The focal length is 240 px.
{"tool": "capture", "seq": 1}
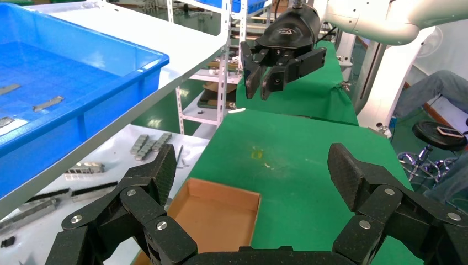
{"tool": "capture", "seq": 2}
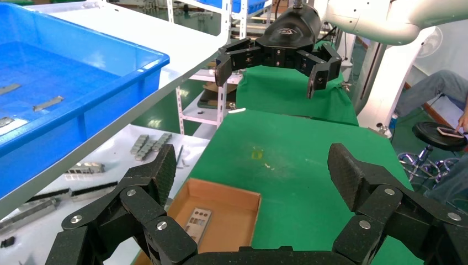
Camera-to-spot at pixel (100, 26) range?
About 664mm.
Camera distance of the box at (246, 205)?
About 566mm.
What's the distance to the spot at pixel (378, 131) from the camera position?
About 1830mm.
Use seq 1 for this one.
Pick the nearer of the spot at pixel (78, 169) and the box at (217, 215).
The box at (217, 215).
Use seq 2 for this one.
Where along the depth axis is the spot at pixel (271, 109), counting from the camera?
About 1444mm.
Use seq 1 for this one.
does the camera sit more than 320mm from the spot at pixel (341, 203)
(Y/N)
Y.
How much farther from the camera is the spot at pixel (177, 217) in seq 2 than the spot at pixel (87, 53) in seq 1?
77mm.
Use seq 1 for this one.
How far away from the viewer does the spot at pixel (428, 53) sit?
About 2761mm.
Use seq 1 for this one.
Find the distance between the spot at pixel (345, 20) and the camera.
About 511mm.
